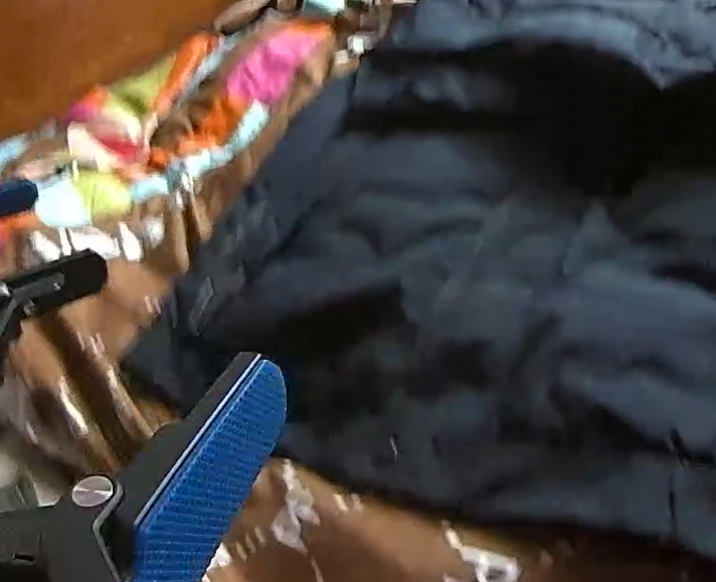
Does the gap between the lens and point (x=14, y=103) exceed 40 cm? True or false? true
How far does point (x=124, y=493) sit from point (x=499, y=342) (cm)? Somewhere around 24.5 cm.
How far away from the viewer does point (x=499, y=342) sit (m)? About 0.307 m.
